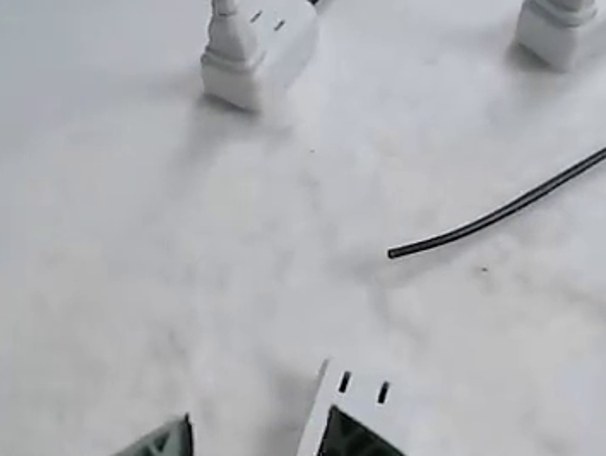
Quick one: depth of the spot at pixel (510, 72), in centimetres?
26.9
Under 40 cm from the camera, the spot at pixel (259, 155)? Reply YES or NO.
YES
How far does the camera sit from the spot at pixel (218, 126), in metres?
0.264
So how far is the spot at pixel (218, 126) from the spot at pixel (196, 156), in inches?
0.5
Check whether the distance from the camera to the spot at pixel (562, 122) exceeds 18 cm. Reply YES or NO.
YES
